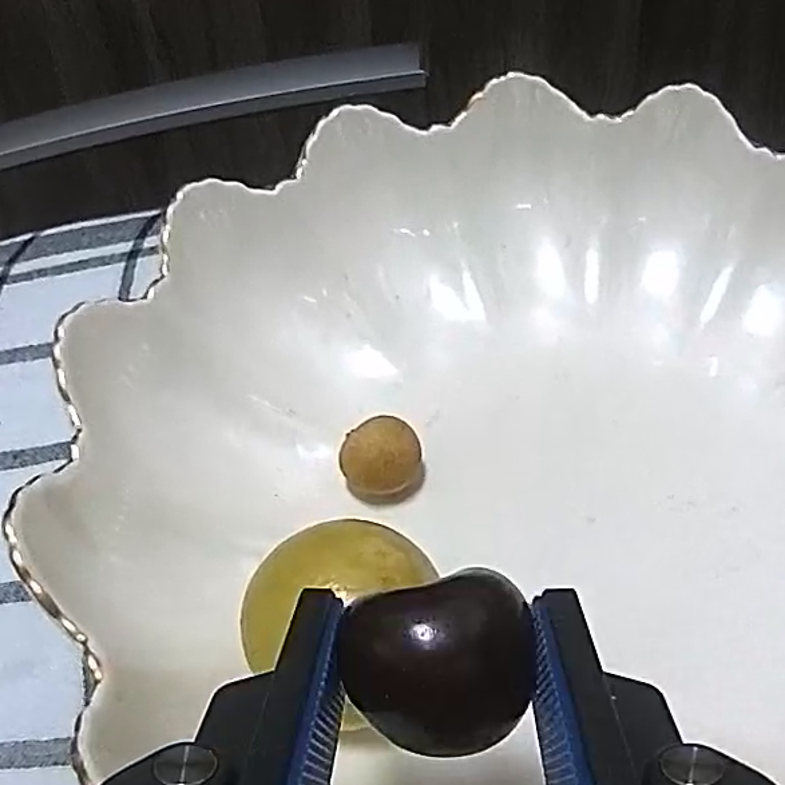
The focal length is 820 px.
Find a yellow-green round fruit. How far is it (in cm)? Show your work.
Location: (313, 566)
Opposite edges: (239, 624), (404, 534)
Apparent span = sqrt((404 - 239)**2 + (624 - 534)**2) = 188 px
Actual span ~ 4.2 cm
Depth = focal length * actual span / apparent span = 820 * 4.2 / 188 = 18.3 cm
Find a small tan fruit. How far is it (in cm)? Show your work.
Location: (380, 456)
Opposite edges: (367, 419), (395, 502)
Apparent span = sqrt((395 - 367)**2 + (502 - 419)**2) = 88 px
Actual span ~ 2.5 cm
Depth = focal length * actual span / apparent span = 820 * 2.5 / 88 = 23.3 cm
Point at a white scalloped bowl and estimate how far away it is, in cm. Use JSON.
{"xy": [714, 322], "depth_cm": 27.4}
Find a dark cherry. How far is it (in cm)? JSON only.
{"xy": [440, 680], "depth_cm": 10.8}
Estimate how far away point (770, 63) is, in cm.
65.8
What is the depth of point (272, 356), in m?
0.254
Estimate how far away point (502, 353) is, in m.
0.278
